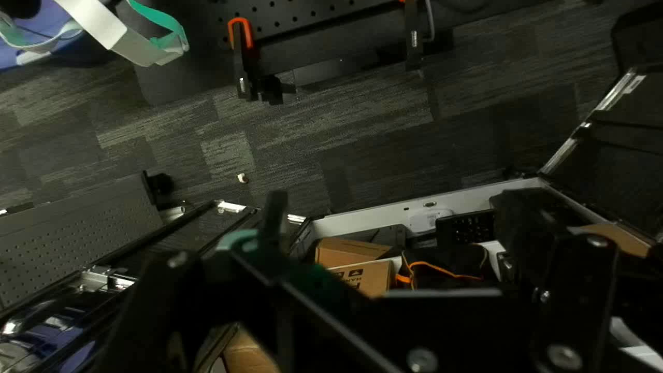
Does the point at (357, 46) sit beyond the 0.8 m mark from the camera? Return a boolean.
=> False
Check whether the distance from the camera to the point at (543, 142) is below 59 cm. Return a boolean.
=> False
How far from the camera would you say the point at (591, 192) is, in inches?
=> The point at (591, 192) sits about 37.8 in away.
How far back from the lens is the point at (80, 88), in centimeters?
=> Estimated at 160.1 cm.
